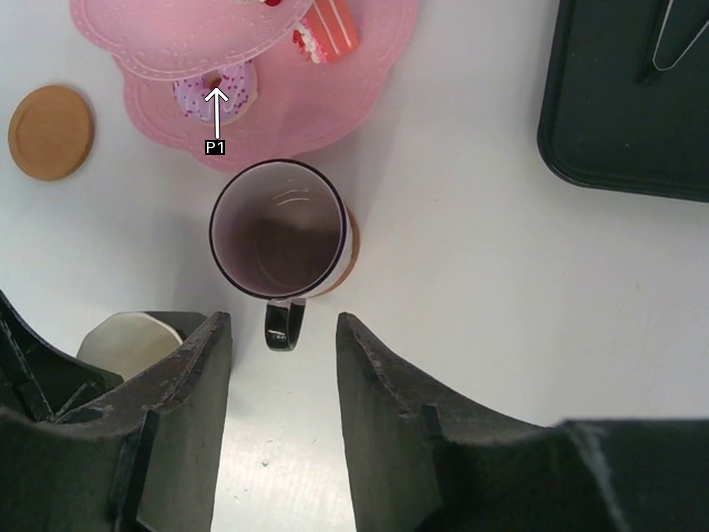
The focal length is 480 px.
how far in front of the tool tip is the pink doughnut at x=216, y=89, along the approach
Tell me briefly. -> I'd say 266 mm.
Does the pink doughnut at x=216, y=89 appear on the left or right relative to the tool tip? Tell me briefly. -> Left for the pink doughnut at x=216, y=89.
